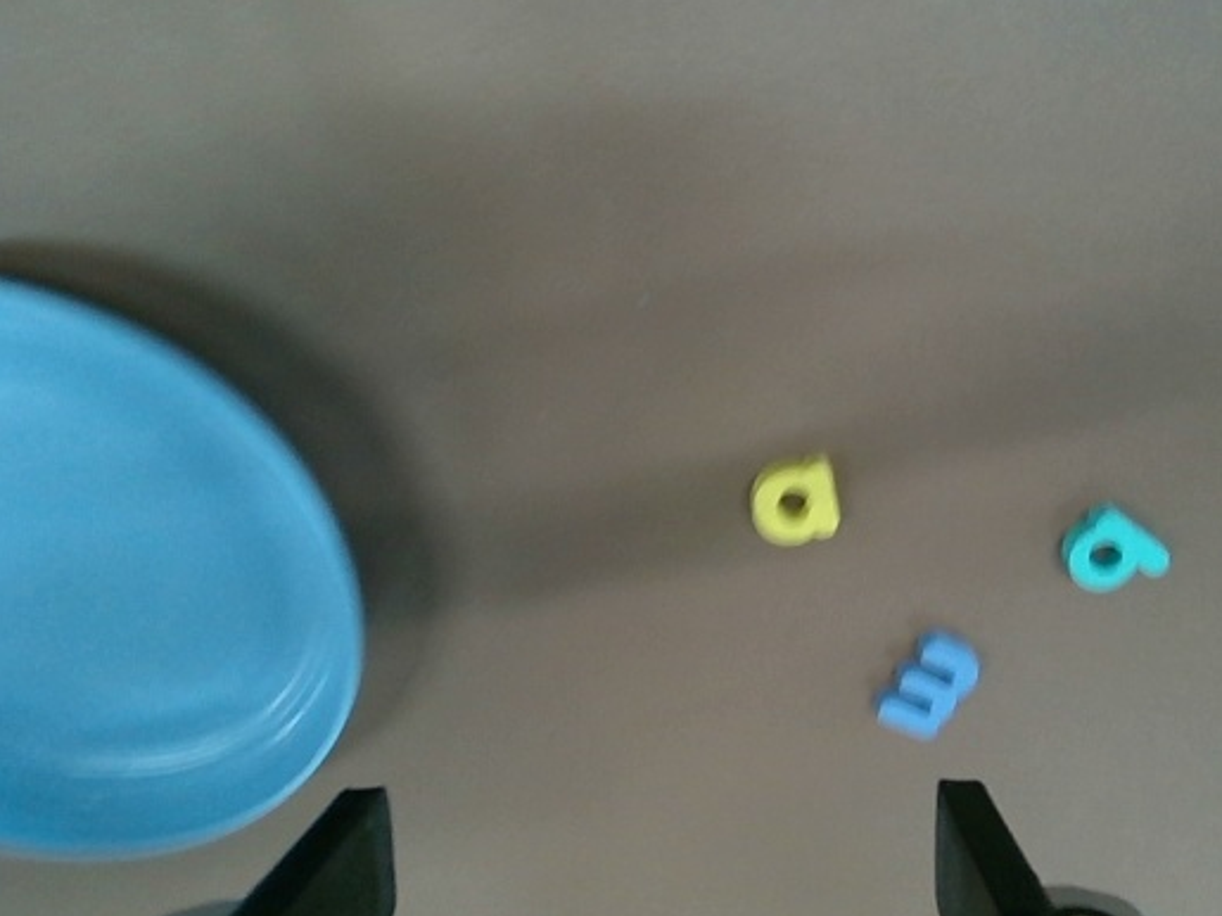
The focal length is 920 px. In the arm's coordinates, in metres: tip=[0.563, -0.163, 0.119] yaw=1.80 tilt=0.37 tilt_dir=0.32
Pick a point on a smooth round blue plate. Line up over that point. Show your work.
Smooth round blue plate: pixel (124, 611)
Where the gripper would land: (676, 467)
Offset right in the image ≈ -0.178 m
Offset up in the image ≈ -0.041 m
Image right, in the arm's axes = (cos(yaw), sin(yaw)) = (cos(1.80), sin(1.80)) = (-0.227, 0.974)
Image up, in the arm's axes = (-sin(yaw), cos(yaw)) = (-0.974, -0.227)
Move = offset right × image right + offset up × image up = -0.178 × (-0.227, 0.974) + (-0.041) × (-0.974, -0.227) = (0.080, -0.164) m
Target = tip + move = (0.563, -0.163) + (0.080, -0.164) = (0.643, -0.327) m
Length of the move = √(0.080² + (-0.164)²) = 0.182 m
Lined up already (within 0.02 m)? 0.182 ≥ 0.02, so no
